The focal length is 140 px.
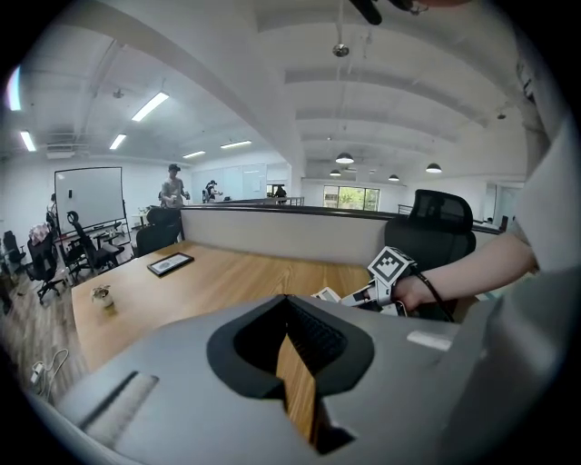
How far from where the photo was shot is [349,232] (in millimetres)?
624

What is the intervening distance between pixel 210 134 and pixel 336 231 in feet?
20.103

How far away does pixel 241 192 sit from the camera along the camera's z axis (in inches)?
212.12

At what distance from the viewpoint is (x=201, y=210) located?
2.691 feet

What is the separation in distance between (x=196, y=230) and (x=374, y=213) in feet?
3.661

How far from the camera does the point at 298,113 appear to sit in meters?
3.437

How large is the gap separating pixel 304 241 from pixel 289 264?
14.3cm

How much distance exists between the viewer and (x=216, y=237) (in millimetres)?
834

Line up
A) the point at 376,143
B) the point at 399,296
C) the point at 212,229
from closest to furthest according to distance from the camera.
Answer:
the point at 399,296, the point at 212,229, the point at 376,143

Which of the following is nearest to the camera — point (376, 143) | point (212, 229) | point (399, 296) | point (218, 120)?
point (399, 296)

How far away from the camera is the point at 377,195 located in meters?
5.179

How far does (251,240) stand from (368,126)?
17.170 feet

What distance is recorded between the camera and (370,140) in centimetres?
414.7

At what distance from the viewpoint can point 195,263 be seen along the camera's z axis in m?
0.605

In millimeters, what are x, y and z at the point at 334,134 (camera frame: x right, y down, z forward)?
(1673, -3532, 4316)

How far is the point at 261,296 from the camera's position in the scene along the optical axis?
0.431 meters

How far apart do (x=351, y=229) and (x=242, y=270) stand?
1.773ft

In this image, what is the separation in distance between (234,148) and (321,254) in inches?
235.14

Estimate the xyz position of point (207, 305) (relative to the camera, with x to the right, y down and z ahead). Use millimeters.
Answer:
(-258, 238, 364)

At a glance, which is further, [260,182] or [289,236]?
[260,182]

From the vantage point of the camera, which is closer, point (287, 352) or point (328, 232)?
point (287, 352)

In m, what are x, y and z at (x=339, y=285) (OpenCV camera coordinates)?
(0.191, 0.211, 0.486)
